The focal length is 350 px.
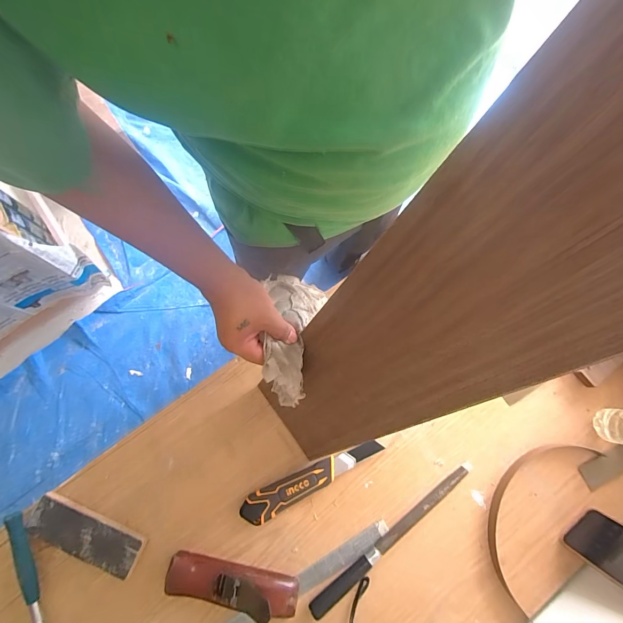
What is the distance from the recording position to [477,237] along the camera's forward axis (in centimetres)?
22.5

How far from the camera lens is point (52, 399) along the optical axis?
1204mm

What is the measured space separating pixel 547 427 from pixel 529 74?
611 millimetres

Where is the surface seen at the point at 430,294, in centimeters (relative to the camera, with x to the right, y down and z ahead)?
(9.2, -1.3, 27.0)

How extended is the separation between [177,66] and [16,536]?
69.2 cm

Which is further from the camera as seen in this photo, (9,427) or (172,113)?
(9,427)

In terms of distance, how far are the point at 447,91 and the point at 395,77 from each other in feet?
0.167

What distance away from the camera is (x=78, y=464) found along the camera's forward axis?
3.819 ft

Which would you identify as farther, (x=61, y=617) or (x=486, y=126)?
(x=61, y=617)

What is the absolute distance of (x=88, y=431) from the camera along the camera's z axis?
1185mm

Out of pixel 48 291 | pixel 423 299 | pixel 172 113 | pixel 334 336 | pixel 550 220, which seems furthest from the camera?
pixel 48 291

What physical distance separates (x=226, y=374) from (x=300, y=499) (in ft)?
0.779

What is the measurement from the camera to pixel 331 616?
53.1 centimetres

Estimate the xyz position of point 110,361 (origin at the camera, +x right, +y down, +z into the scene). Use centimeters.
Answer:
(-70.6, 17.6, 122.8)

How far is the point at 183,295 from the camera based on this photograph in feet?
4.186

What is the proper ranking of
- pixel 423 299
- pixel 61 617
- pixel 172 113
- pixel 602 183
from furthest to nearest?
pixel 61 617 > pixel 423 299 > pixel 172 113 > pixel 602 183

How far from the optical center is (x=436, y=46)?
0.231m

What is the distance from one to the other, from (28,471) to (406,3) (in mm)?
1545

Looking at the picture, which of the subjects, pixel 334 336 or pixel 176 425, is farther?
pixel 176 425

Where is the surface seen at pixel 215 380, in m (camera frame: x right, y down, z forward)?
(-0.168, 0.120, 0.608)

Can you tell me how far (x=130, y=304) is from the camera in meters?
1.261

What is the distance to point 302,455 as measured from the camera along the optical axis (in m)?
0.584

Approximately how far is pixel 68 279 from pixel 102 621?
918 millimetres
